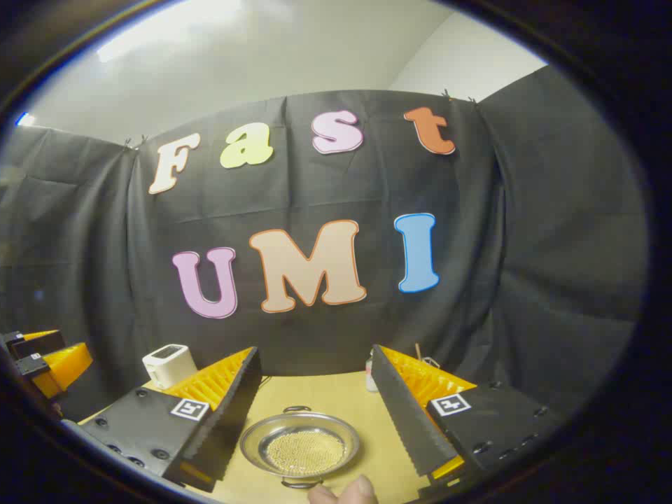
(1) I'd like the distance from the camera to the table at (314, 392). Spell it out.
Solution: Sixty-four centimetres
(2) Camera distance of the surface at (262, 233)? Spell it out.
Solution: Seventy-nine centimetres
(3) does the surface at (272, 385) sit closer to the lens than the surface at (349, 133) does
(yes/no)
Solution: Yes
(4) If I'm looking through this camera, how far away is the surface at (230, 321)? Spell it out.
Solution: Seventy-six centimetres
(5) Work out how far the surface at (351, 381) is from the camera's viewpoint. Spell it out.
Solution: Seventy-one centimetres
